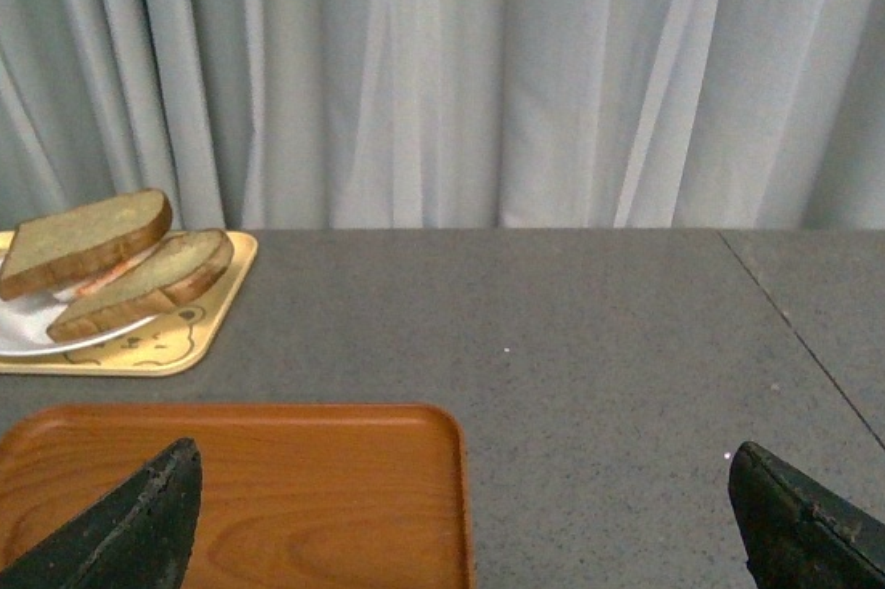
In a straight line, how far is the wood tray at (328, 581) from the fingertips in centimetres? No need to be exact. 27 centimetres
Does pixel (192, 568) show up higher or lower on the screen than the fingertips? lower
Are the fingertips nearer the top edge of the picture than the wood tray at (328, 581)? yes
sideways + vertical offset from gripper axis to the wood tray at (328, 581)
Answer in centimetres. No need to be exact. 5 centimetres left, 23 centimetres down
